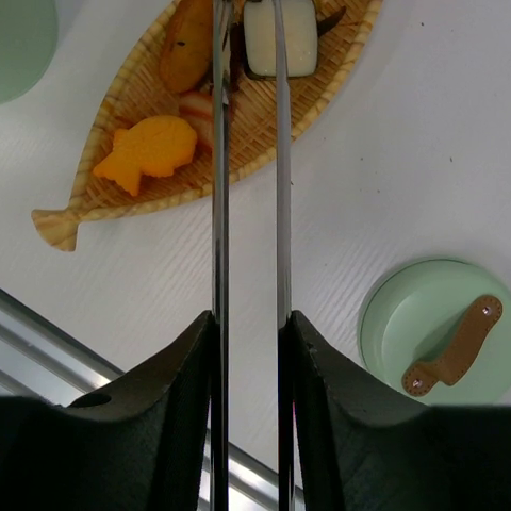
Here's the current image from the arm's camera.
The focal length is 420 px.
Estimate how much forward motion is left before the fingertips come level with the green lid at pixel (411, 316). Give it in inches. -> 2.5 in
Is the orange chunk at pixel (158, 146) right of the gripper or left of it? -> left
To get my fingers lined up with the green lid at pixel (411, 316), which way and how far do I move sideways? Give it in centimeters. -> 10.1 cm right
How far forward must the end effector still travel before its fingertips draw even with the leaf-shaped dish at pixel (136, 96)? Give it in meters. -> 0.159 m
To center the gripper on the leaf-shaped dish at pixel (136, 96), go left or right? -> left
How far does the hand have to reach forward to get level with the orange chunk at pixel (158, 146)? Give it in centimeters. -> 12.9 cm
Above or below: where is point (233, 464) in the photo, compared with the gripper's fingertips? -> below
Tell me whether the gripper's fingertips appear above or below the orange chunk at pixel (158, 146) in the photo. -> below
